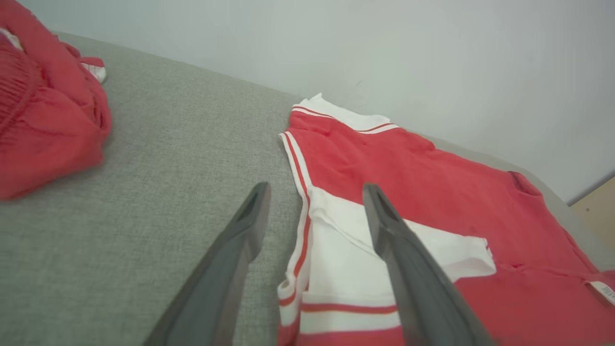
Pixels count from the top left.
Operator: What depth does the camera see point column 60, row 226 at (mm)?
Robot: Roughly 114 mm.
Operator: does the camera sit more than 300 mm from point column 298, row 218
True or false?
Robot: False.
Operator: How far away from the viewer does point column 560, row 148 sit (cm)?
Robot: Roughly 76.1 cm.
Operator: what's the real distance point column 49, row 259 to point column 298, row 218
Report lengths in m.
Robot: Roughly 0.131 m.
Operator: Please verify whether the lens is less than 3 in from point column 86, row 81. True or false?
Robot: False.
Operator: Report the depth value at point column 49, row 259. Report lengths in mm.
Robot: Roughly 104 mm.
